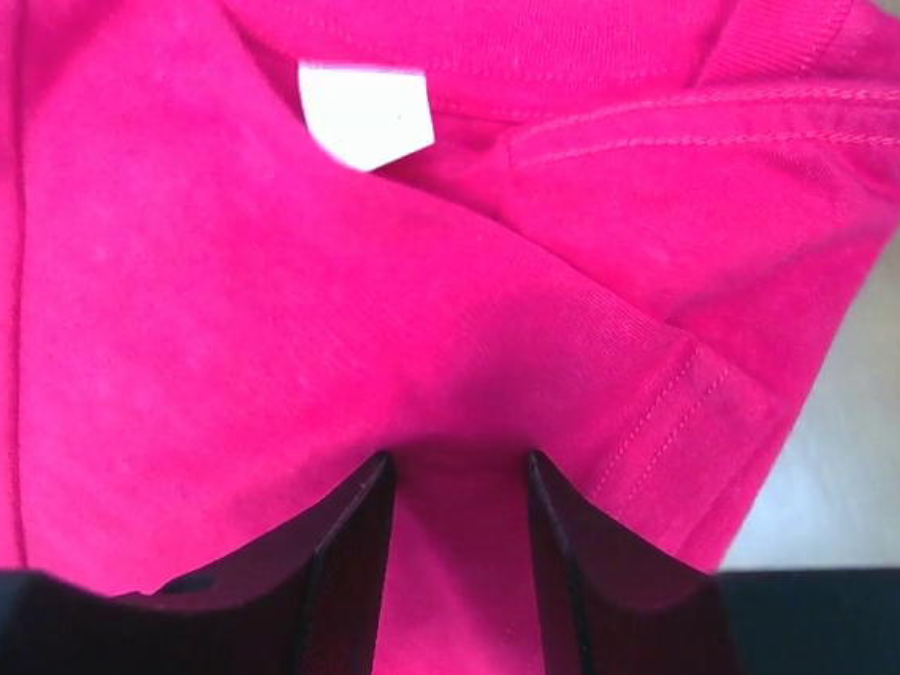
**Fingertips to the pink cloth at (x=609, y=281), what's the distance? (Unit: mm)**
Around 56 millimetres to the pink cloth at (x=609, y=281).

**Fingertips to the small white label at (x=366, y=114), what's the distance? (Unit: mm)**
Around 81 millimetres to the small white label at (x=366, y=114).

